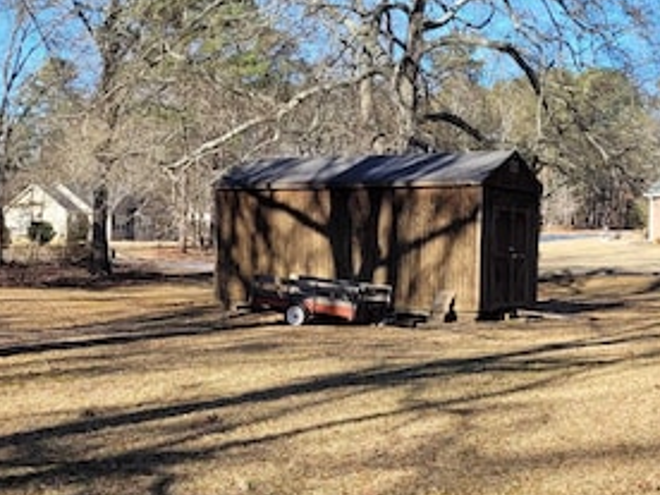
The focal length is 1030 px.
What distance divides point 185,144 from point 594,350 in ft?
55.4

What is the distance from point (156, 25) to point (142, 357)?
38.2 ft

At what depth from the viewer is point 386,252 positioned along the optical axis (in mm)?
17104

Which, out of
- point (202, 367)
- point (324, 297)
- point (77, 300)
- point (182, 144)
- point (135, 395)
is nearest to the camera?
point (135, 395)

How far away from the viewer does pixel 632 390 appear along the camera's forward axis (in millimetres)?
8179

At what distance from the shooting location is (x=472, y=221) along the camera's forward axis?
1640 centimetres

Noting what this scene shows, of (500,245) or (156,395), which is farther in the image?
(500,245)

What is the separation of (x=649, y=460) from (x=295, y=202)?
12.4 meters

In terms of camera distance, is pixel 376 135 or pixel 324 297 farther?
pixel 376 135

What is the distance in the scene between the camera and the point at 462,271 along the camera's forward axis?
1651cm

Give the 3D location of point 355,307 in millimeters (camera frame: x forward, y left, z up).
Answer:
(15398, -370, -898)

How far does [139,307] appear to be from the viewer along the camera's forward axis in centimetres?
1944

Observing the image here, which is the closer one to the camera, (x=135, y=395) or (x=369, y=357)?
(x=135, y=395)

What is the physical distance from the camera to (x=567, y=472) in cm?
583

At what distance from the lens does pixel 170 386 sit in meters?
9.05

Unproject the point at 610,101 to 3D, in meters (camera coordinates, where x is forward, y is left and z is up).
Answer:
(25.09, -6.71, 3.48)

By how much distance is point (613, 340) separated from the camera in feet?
42.5

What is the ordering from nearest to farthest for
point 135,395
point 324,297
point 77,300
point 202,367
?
point 135,395 → point 202,367 → point 324,297 → point 77,300

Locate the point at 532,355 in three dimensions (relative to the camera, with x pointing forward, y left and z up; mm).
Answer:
(11449, -2228, -1193)

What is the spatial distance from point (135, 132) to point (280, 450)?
19515mm

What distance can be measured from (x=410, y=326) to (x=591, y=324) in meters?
2.82

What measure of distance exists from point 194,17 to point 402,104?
15.4 feet

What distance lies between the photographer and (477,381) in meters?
9.25
